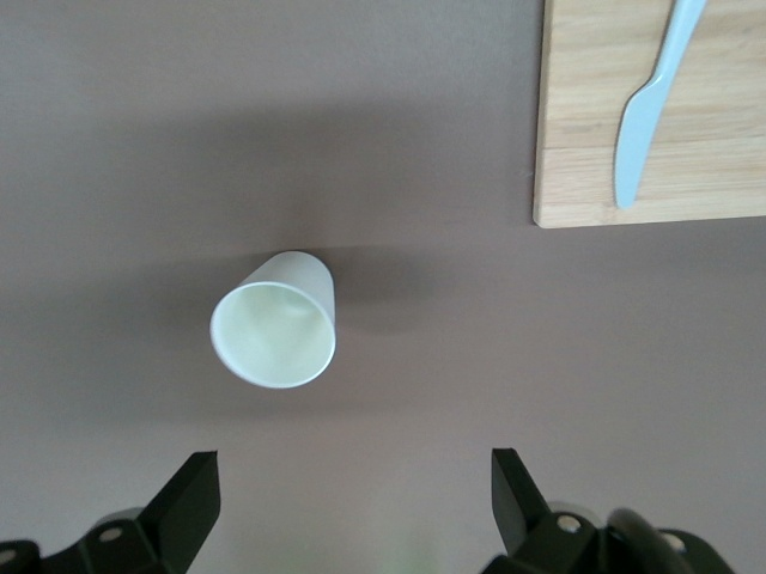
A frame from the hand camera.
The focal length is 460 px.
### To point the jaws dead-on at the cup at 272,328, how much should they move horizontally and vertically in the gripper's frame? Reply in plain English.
Slide 0.070 m left and 0.011 m up.

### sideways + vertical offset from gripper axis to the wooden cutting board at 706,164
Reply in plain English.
Slide 0.225 m right and 0.125 m up.

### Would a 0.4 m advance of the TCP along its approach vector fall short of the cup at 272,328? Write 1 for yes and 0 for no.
0

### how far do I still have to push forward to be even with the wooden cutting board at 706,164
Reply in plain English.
Roughly 0.153 m.

